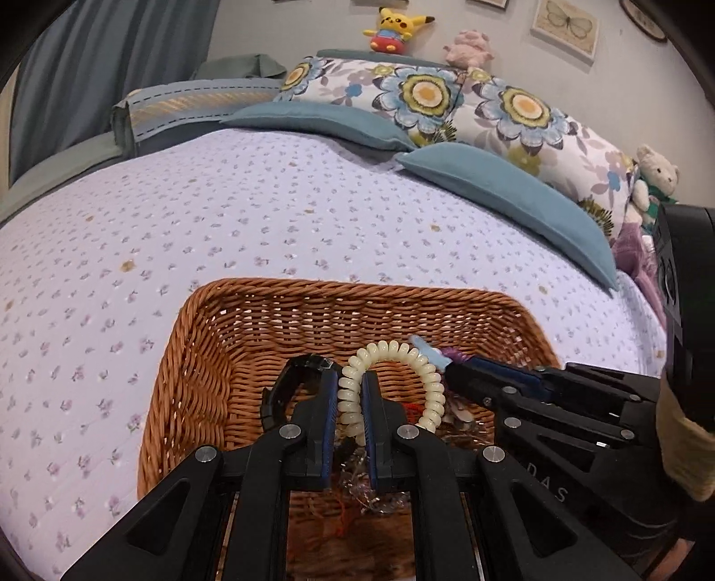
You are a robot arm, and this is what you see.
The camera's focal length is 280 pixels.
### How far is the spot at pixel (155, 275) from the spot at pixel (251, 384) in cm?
The distance is about 18.1 cm.

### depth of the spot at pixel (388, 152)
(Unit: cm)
65.7 cm or so.

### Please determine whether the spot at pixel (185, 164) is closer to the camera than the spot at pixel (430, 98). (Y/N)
Y.

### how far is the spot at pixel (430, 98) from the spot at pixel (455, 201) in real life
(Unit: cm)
I get 44.4 cm.

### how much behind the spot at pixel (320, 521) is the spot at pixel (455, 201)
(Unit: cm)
42.3 cm farther.

